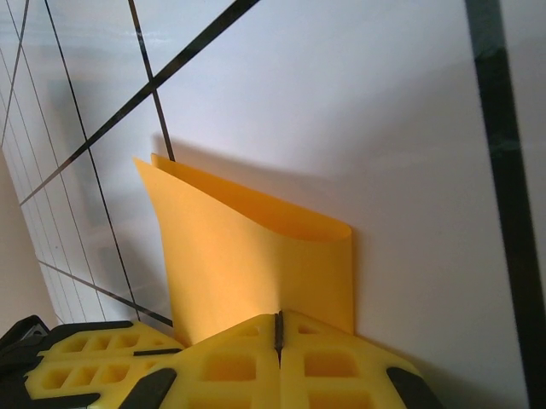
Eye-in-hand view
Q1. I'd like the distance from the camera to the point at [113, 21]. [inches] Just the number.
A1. 5.0

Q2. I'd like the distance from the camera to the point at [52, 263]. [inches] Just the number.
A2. 17.7

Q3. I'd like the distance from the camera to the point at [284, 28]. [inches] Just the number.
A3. 2.7

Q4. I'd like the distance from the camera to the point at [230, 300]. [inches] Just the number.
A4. 4.5

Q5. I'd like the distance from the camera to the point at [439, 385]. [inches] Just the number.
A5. 2.5

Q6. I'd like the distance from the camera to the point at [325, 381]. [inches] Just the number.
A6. 2.3

